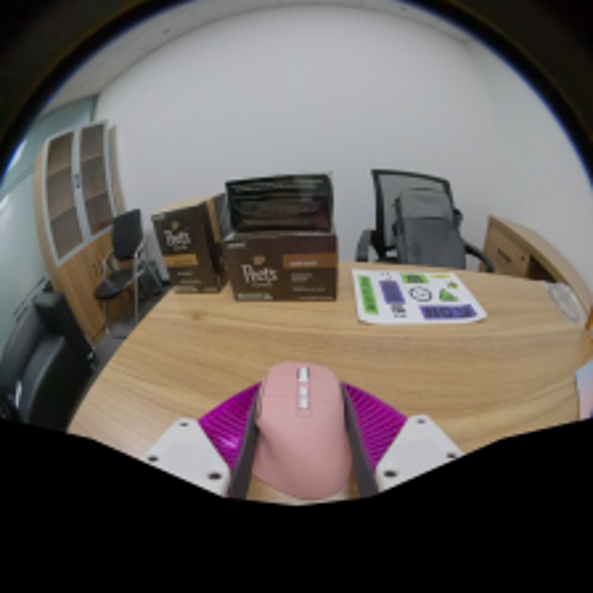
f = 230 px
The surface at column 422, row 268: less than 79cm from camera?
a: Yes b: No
a
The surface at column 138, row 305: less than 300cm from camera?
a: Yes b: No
a
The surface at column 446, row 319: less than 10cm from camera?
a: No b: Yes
a
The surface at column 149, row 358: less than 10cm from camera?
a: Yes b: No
b
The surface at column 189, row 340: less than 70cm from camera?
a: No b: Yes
b
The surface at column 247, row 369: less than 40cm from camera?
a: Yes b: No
a
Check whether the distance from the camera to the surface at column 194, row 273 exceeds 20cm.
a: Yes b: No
a
